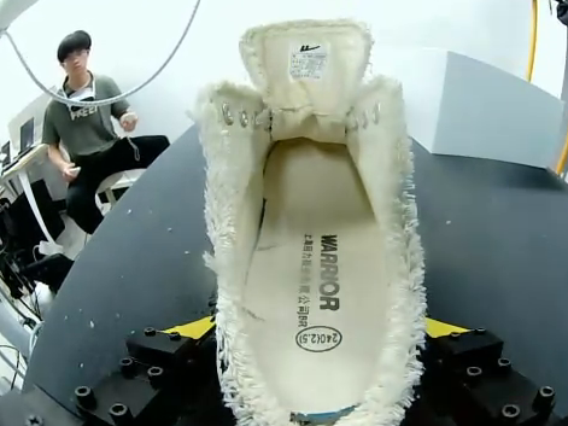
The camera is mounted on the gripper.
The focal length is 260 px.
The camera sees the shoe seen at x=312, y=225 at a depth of 14 cm.
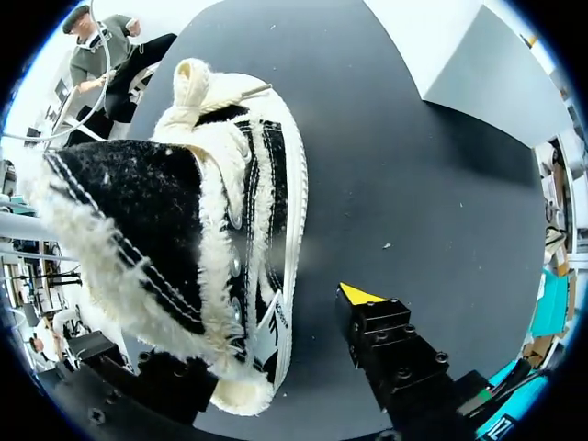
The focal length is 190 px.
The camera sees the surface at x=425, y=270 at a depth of 13 cm.
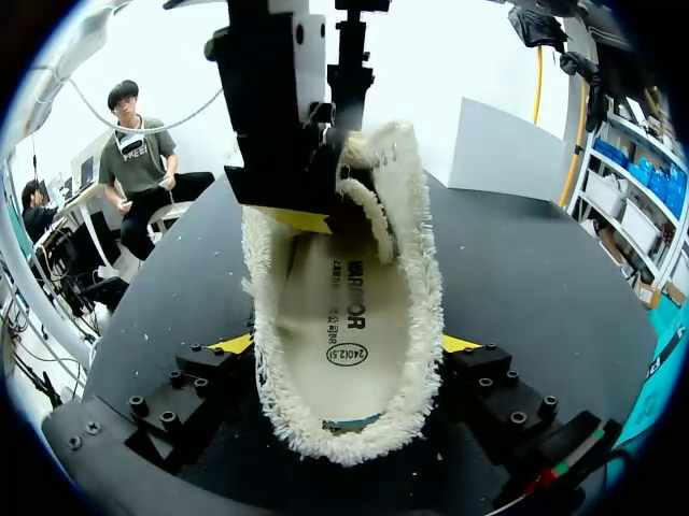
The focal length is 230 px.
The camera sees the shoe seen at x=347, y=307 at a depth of 11 cm.
